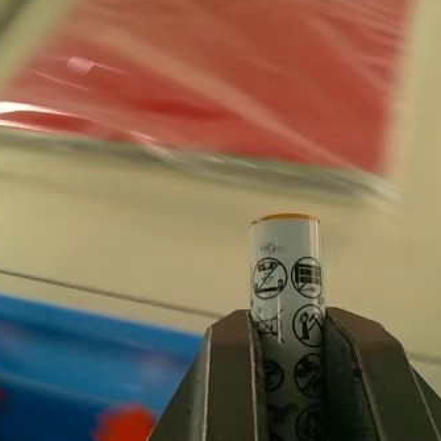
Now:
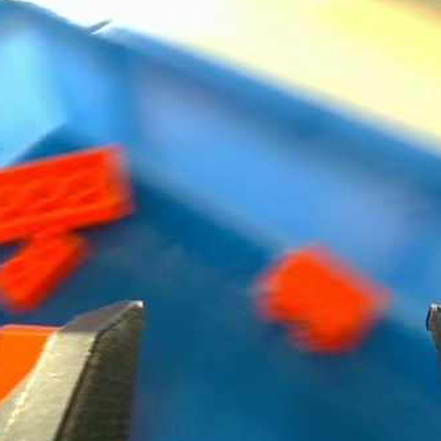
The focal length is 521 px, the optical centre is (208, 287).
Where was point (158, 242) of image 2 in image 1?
out of view
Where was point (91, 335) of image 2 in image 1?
on the gripper
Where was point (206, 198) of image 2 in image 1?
out of view
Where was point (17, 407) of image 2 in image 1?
on the gripper
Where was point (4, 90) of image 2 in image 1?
out of view
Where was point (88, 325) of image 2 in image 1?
on the gripper
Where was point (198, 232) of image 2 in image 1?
out of view
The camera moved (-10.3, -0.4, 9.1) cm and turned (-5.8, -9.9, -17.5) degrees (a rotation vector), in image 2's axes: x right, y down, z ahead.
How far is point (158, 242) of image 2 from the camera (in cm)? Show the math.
Same point in image 1: out of view, so can't triangulate
Depth by eye ≈ 18.8 cm
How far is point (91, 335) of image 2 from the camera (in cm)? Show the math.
Same point in image 1: it moves with the camera, so can't triangulate
Depth by eye ≈ 7.7 cm
